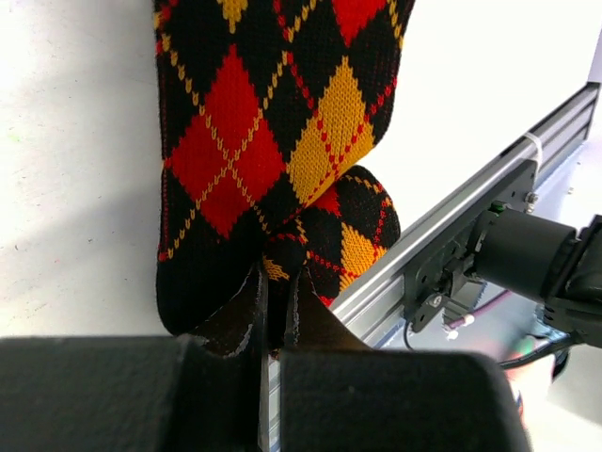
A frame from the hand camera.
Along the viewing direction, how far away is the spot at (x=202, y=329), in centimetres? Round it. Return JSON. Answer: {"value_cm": 8}
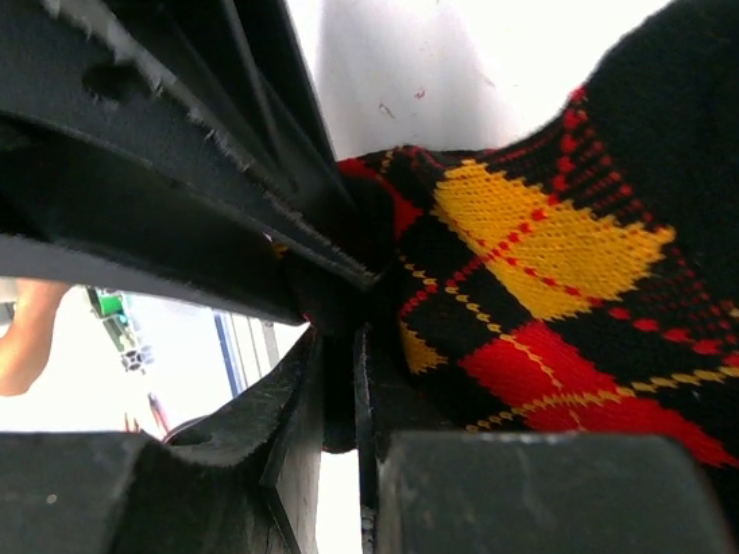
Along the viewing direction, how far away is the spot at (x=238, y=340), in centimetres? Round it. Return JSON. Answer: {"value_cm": 31}
